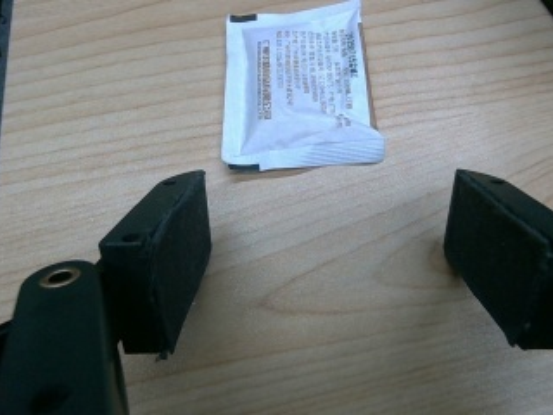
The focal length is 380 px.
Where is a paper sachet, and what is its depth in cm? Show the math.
Pixel: (298, 125)
Edge pixels: (225, 91), (367, 81)
Span in the image = √((367 - 225)² + (91 - 81)²) = 142 px
Actual span ≈ 4.7 cm
Distance from the camera = focal length × actual span / span in the image = 380 × 4.7 / 142 = 12.6 cm
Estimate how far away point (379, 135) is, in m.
0.116
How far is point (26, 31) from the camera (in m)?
0.140
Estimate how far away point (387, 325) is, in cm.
9.5
